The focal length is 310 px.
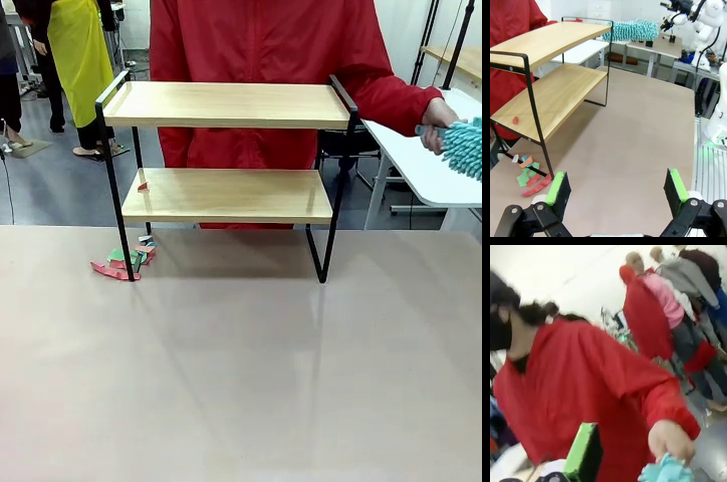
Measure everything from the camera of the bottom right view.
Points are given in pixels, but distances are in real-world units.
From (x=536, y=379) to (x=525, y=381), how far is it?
0.034 meters

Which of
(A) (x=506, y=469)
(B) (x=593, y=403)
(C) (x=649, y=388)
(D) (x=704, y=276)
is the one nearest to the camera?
(C) (x=649, y=388)

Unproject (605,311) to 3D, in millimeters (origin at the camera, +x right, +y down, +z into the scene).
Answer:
(-75, -944, 5576)

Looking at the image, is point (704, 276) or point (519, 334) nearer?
point (519, 334)

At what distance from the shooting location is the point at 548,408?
83.9 cm

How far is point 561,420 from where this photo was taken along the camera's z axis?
83.3cm

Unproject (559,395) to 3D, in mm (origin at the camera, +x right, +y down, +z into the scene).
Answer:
(-136, 88, 829)

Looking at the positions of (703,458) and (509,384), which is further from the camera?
(703,458)

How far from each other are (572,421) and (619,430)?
134 mm

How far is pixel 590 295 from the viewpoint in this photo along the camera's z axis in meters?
6.259

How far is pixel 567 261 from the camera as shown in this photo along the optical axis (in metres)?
5.776

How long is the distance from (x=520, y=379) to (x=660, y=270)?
270.2cm

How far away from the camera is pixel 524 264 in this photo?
5.849m

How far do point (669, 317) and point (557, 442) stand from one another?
6.019 feet

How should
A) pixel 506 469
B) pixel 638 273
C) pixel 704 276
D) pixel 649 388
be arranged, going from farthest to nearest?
1. pixel 704 276
2. pixel 638 273
3. pixel 506 469
4. pixel 649 388

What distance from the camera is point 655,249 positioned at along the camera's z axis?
3.226 metres

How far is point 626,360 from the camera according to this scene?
0.797 m

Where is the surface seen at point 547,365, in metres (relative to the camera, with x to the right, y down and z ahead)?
(-0.170, 0.006, 0.836)

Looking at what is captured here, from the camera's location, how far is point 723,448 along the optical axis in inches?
86.80

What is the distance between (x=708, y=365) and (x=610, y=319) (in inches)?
125.28

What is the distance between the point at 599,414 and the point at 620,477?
0.679ft

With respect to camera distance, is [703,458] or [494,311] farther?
[703,458]

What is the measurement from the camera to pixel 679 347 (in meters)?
2.516
